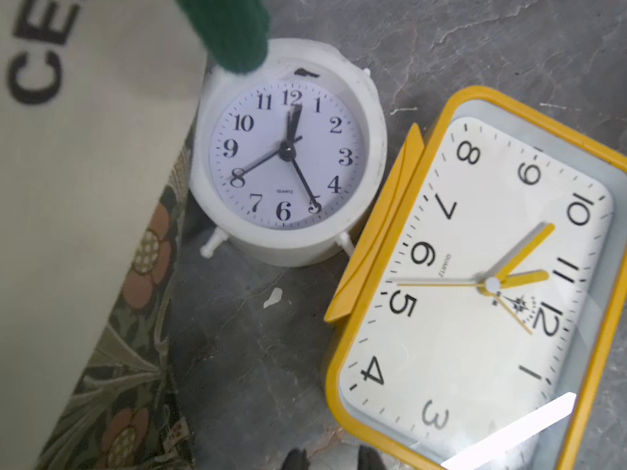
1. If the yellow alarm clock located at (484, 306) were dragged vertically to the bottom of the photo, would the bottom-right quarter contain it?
yes
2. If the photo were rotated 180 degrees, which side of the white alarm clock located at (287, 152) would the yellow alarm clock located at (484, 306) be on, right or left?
left
